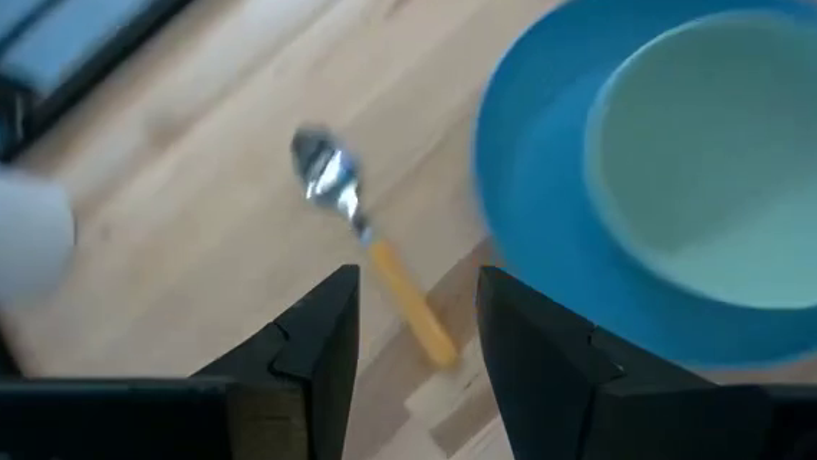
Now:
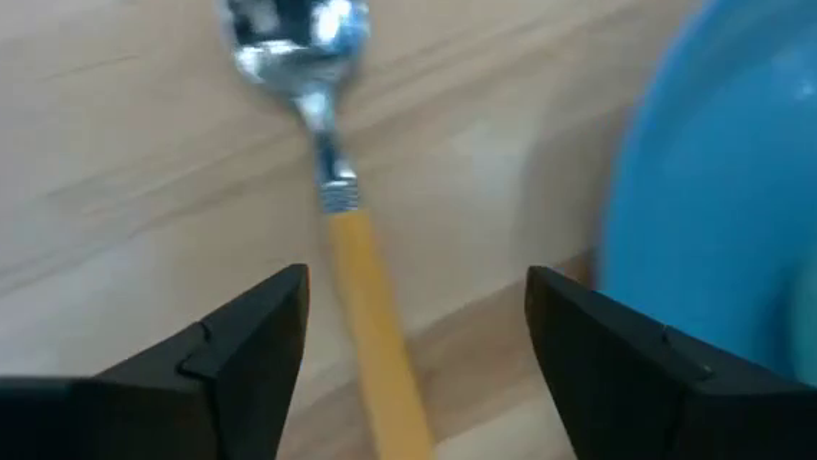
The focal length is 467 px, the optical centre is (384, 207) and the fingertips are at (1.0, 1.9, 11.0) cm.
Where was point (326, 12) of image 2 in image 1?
[334, 162]
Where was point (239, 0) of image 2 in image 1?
[302, 166]
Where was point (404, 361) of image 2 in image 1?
[427, 309]
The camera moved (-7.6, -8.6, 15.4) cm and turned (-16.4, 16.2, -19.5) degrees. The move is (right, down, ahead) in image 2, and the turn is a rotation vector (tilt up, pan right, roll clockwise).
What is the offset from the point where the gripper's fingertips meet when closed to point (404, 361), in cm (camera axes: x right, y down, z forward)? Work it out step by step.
Same point in image 1: (427, 309)
Lens distortion: small
Corrected for the turn = (427, 309) rotated by (16.4, -16.2, 19.5) degrees = (282, 162)
Disparity in y = 162 − 361 = -199 px
Pixels from centre = 162 − 207 = -45 px
Depth = (focal length × move down − pixels from centre × move ahead) / disparity = (467 × (-8.6) − (-45) × 15.4) / (-199) = (-4016.2 − (-693)) / (-199) = -3323.2 / (-199) = 16.7 cm
Right of the camera = (x − centre x) × depth / focal length = (404 − 384) × 16.7 / 467 = 0.7 cm
Down from the camera = (y − centre y) × depth / focal length = (361 − 207) × 16.7 / 467 = 5.5 cm
Offset = (right, down, depth) − fingertips = (0.7, 5.5, 16.7) − (1.0, 1.9, 11.0) = (-0.3, 3.6, 5.7) cm
Between the fingers? no
